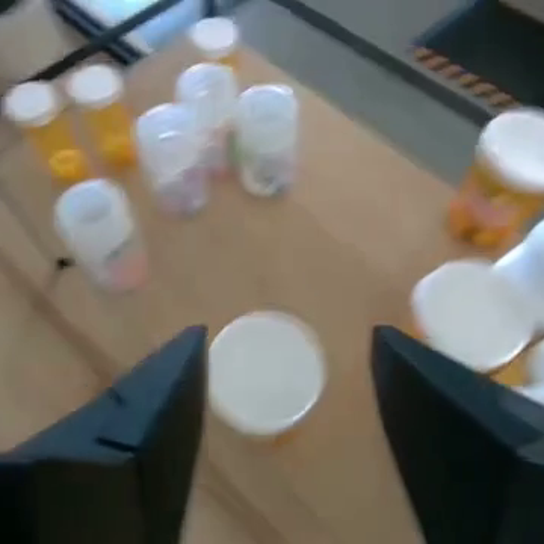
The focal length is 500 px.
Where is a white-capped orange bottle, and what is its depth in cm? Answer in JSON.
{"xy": [94, 88], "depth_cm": 25.6}
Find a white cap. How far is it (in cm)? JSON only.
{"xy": [476, 324], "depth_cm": 19.5}
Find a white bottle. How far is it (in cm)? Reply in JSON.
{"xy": [94, 216], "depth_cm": 22.4}
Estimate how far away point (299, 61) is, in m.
1.799
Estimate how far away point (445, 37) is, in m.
1.824
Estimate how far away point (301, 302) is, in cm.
26.7
